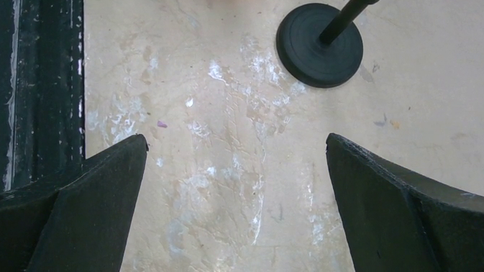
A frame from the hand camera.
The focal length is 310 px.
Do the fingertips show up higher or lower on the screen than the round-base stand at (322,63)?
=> Lower.
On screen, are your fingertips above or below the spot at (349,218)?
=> Above.
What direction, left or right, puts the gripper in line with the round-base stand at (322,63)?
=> Right.
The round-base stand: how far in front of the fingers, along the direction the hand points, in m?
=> 0.204 meters.
